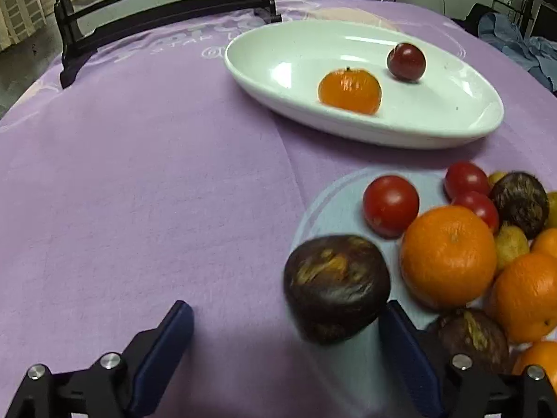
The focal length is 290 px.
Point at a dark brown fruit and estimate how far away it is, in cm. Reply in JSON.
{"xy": [336, 287], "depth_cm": 10.2}
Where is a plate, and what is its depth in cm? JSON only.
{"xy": [285, 70], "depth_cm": 24.1}
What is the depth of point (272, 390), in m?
0.099
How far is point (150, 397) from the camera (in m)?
0.067
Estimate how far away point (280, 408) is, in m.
0.095
